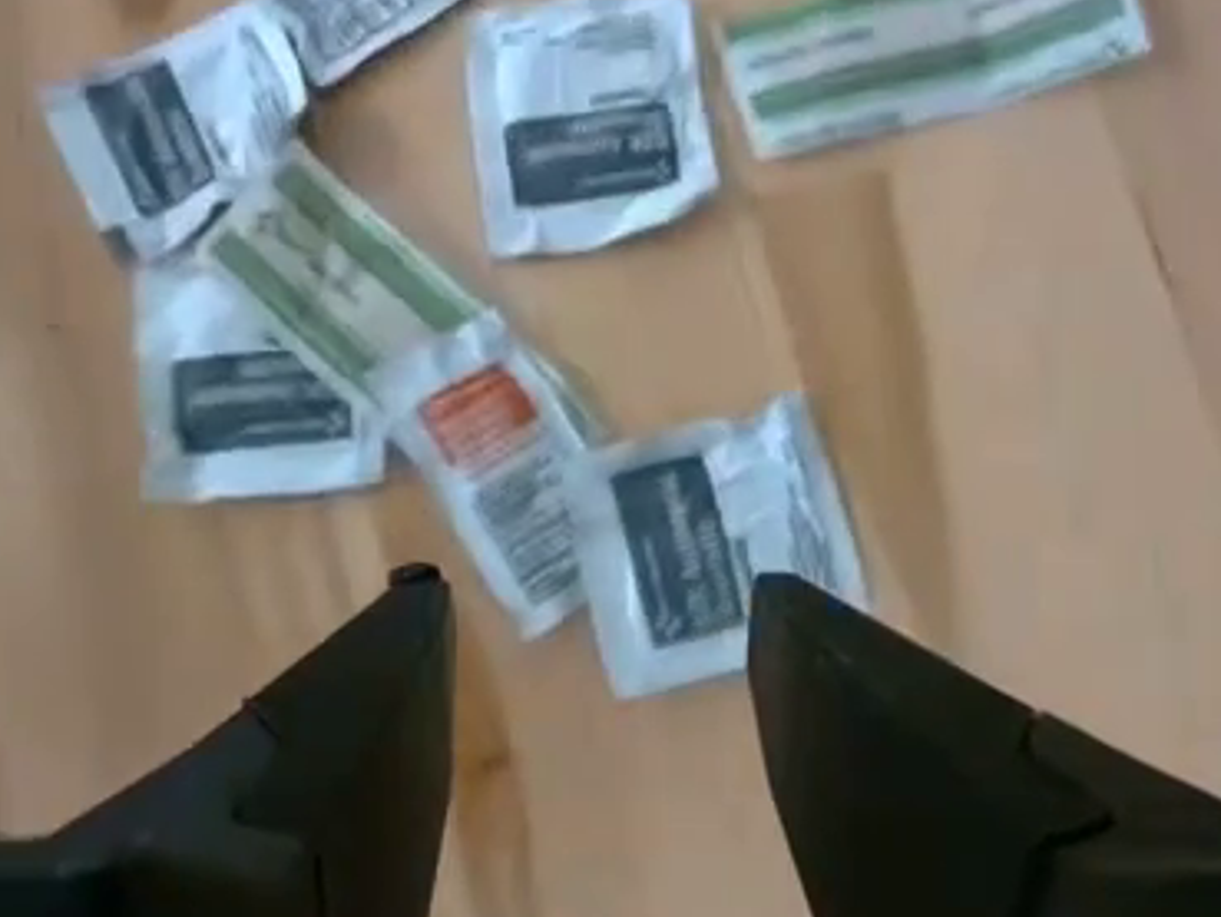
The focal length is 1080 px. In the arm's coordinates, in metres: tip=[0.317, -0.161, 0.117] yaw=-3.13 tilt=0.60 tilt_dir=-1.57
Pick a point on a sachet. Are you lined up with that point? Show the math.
Sachet: pixel (706, 547)
Where the gripper would land if it went straight down: (566, 681)
Error right in the image ≈ 0.029 m
Error up in the image ≈ 0.027 m
Image right, in the arm's axes = (cos(yaw), sin(yaw)) = (cos(-3.13), sin(-3.13)) = (-1.000, -0.012)
Image up, in the arm's axes = (-sin(yaw), cos(yaw)) = (0.012, -1.000)
Move = error right × image right + error up × image up = 0.029 × (-1.000, -0.012) + 0.027 × (0.012, -1.000) = (-0.029, -0.027) m
Target = tip + move = (0.317, -0.161) + (-0.029, -0.027) = (0.288, -0.188) m
Distance to move = √((-0.029)² + (-0.027)²) = 0.040 m
Lined up (within 0.02 m)? 0.040 ≥ 0.02, so no
